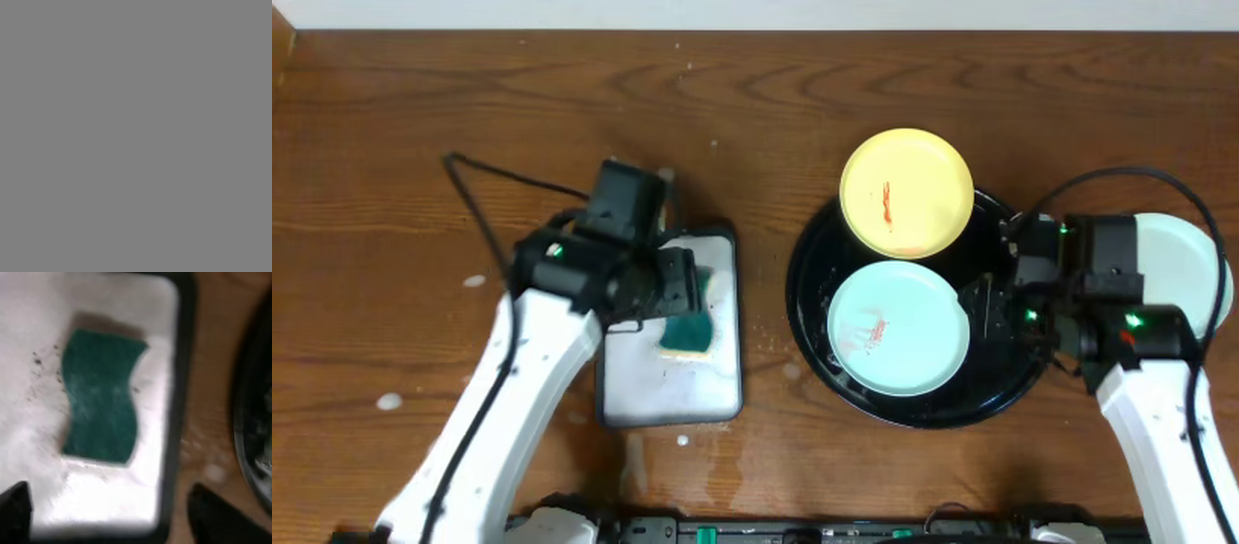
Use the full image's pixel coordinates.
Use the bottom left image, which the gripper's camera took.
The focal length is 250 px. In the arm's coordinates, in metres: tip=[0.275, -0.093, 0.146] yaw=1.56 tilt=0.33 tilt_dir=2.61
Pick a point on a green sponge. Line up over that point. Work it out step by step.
Green sponge: at (101, 397)
Where the gripper would land: (86, 423)
Error right in the image ≈ 0.013 m
Error up in the image ≈ 0.023 m
Image right, in the arm's axes = (cos(yaw), sin(yaw)) = (cos(1.56), sin(1.56)) = (0.011, 1.000)
Image up, in the arm's axes = (-sin(yaw), cos(yaw)) = (-1.000, 0.011)
Move = error right * image right + error up * image up = 0.013 * (0.011, 1.000) + 0.023 * (-1.000, 0.011) = (-0.023, 0.013) m
New position = tip + move = (0.275, -0.093) + (-0.023, 0.013) = (0.252, -0.080) m
Distance to move = sqrt((-0.023)^2 + 0.013^2) = 0.026 m
Lined up to begin with (within 0.02 m)? 0.026 >= 0.02, so no
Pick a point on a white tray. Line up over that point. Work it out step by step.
White tray: at (18, 424)
Where the gripper would land: (86, 423)
Error right in the image ≈ -0.061 m
Error up in the image ≈ -0.003 m
Image right, in the arm's axes = (cos(yaw), sin(yaw)) = (cos(1.56), sin(1.56)) = (0.011, 1.000)
Image up, in the arm's axes = (-sin(yaw), cos(yaw)) = (-1.000, 0.011)
Move = error right * image right + error up * image up = -0.061 * (0.011, 1.000) + (-0.003) * (-1.000, 0.011) = (0.002, -0.061) m
New position = tip + move = (0.275, -0.093) + (0.002, -0.061) = (0.277, -0.154) m
Distance to move = sqrt(0.002^2 + (-0.061)^2) = 0.061 m
Lined up to begin with (within 0.02 m)? 0.061 >= 0.02, so no
